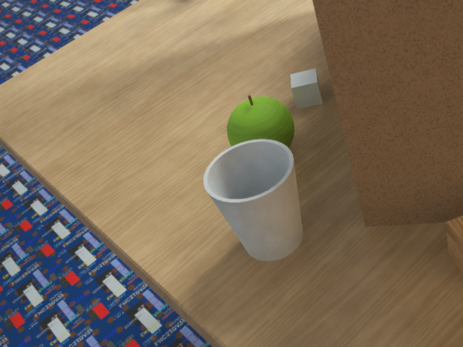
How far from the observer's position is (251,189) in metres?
0.49

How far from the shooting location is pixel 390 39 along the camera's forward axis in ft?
1.18

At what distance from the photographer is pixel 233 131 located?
542 mm

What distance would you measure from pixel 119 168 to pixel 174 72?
17.8 centimetres

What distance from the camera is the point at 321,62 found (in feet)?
2.20

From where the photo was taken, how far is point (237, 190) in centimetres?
48.5

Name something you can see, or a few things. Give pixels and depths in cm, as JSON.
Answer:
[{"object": "cube", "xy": [306, 89], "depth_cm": 60.2}]

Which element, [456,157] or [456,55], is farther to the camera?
[456,157]

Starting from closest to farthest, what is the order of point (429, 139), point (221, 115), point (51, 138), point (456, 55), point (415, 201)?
point (456, 55) → point (429, 139) → point (415, 201) → point (221, 115) → point (51, 138)

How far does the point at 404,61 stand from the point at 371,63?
1.9 centimetres

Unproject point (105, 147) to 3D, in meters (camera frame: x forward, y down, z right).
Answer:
(0.672, -0.028, -0.139)

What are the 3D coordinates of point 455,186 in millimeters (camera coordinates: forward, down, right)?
(426, 9, 157)

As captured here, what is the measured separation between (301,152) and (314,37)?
211mm

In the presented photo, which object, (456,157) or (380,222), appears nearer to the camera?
(456,157)

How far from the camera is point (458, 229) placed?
0.40 meters

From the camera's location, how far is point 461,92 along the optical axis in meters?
0.38

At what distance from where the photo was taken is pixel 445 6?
1.117ft

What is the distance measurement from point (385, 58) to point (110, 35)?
615 mm
